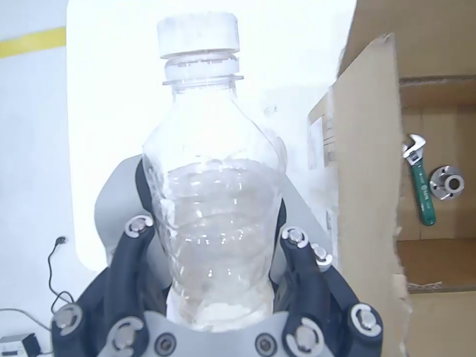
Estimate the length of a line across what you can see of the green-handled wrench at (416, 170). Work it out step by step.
Physical span ~ 15.3 cm
Edges: (412, 134), (424, 224)
Apparent span = sqrt((424 - 412)**2 + (224 - 134)**2) = 91 px
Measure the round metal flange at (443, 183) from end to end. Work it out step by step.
Physical span ~ 5.1 cm
Edges: (431, 190), (461, 175)
Apparent span = sqrt((461 - 431)**2 + (190 - 175)**2) = 34 px
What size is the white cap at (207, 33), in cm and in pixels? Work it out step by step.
Physical span ~ 3.0 cm
Edges: (158, 38), (237, 30)
Apparent span = sqrt((237 - 158)**2 + (38 - 30)**2) = 79 px
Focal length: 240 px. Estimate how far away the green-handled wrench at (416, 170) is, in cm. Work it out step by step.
Distance = focal length * physical span / apparent span = 240 * 15.3 / 91 = 40.4 cm
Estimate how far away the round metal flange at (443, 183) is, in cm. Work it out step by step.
Distance = focal length * physical span / apparent span = 240 * 5.1 / 34 = 36.0 cm
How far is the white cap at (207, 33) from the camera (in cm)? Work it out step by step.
Distance = focal length * physical span / apparent span = 240 * 3.0 / 79 = 9.1 cm
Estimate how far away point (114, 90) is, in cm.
46.7
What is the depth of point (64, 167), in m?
1.20
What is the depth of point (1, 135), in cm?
125.2
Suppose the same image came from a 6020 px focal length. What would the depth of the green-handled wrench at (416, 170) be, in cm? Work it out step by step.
Distance = focal length * physical span / apparent span = 6020 * 15.3 / 91 = 1012.2 cm
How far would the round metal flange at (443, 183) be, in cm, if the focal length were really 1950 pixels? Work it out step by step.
Distance = focal length * physical span / apparent span = 1950 * 5.1 / 34 = 292.5 cm
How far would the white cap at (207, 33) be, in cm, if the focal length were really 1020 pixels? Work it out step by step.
Distance = focal length * physical span / apparent span = 1020 * 3.0 / 79 = 38.7 cm
